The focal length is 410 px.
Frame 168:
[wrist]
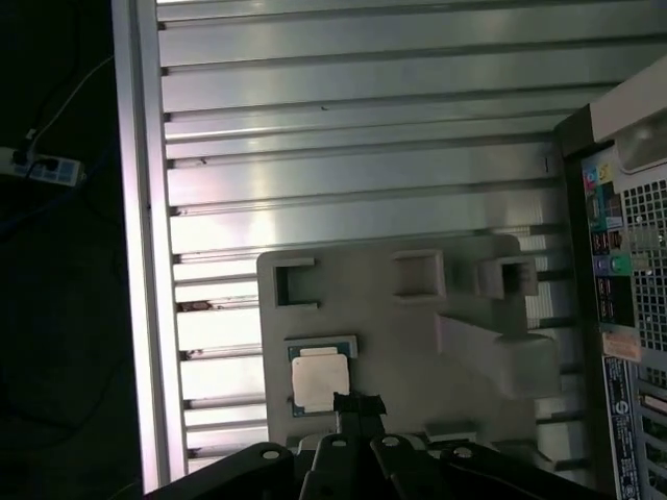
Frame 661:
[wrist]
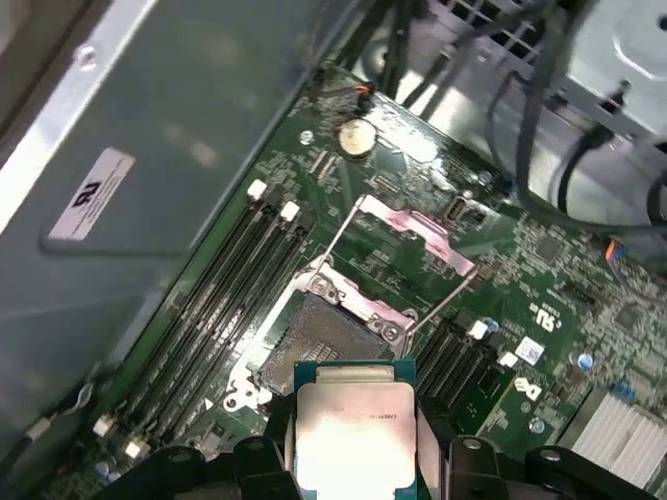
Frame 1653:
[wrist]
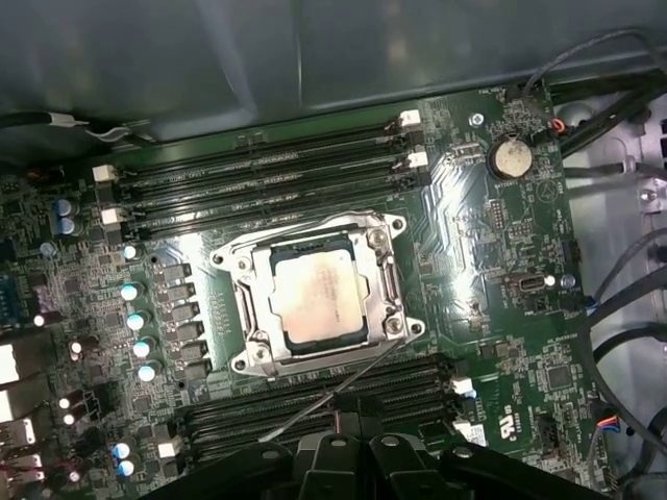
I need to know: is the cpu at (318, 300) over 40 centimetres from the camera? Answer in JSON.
{"answer": false}
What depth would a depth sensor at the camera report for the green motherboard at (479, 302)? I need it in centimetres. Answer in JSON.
{"answer_cm": 22.5}
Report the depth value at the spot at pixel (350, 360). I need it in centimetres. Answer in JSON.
{"answer_cm": 21.9}
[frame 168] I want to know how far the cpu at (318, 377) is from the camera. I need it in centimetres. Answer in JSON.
{"answer_cm": 31.7}
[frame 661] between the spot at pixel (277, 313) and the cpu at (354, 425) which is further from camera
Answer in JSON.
{"answer": "spot at pixel (277, 313)"}
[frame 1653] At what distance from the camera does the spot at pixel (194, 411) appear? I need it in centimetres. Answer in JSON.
{"answer_cm": 21.3}
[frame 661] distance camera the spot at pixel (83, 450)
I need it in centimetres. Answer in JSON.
{"answer_cm": 23.2}
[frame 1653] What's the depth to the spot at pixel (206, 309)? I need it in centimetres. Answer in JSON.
{"answer_cm": 21.5}
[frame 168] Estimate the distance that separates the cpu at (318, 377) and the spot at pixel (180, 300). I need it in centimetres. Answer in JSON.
{"answer_cm": 12.9}
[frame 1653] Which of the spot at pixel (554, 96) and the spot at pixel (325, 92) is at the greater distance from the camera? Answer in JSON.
{"answer": "spot at pixel (554, 96)"}
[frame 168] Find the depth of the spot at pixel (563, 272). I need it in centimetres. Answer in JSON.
{"answer_cm": 34.7}
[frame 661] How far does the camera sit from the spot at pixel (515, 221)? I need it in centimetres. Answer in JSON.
{"answer_cm": 23.1}
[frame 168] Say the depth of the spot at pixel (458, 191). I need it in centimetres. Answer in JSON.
{"answer_cm": 34.9}
